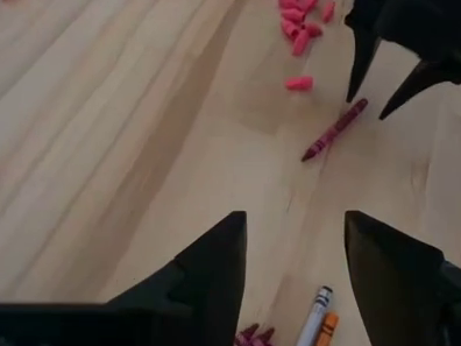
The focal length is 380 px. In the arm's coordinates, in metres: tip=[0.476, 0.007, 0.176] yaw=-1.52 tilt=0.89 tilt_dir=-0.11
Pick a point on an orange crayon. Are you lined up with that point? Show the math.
Orange crayon: pixel (331, 318)
Spot straight below the gripper: (237, 320)
Error right in the picture ≈ 0.064 m
Error up in the picture ≈ 0.002 m
Picture right, in the arm's axes = (cos(yaw), sin(yaw)) = (cos(-1.52), sin(-1.52)) = (0.051, -0.999)
Picture up, in the arm's axes = (-sin(yaw), cos(yaw)) = (0.999, 0.051)
Move = error right × picture right + error up × picture up = 0.064 × (0.051, -0.999) + 0.002 × (0.999, 0.051) = (0.005, -0.064) m
Target = tip + move = (0.476, 0.007) + (0.005, -0.064) = (0.481, -0.057) m
Length of the move = √(0.005² + (-0.064)²) = 0.064 m
Lined up (within 0.02 m)? 0.064 ≥ 0.02, so no
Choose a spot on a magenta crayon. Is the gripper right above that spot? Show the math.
Magenta crayon: pixel (344, 121)
Spot straight below the gripper: (237, 320)
Error right in the picture ≈ 0.086 m
Error up in the picture ≈ 0.165 m
Picture right, in the arm's axes = (cos(yaw), sin(yaw)) = (cos(-1.52), sin(-1.52)) = (0.051, -0.999)
Picture up, in the arm's axes = (-sin(yaw), cos(yaw)) = (0.999, 0.051)
Move = error right × picture right + error up × picture up = 0.086 × (0.051, -0.999) + 0.165 × (0.999, 0.051) = (0.169, -0.077) m
Target = tip + move = (0.476, 0.007) + (0.169, -0.077) = (0.645, -0.070) m
Length of the move = √(0.169² + (-0.077)²) = 0.186 m
Lined up (within 0.02 m)? 0.186 ≥ 0.02, so no
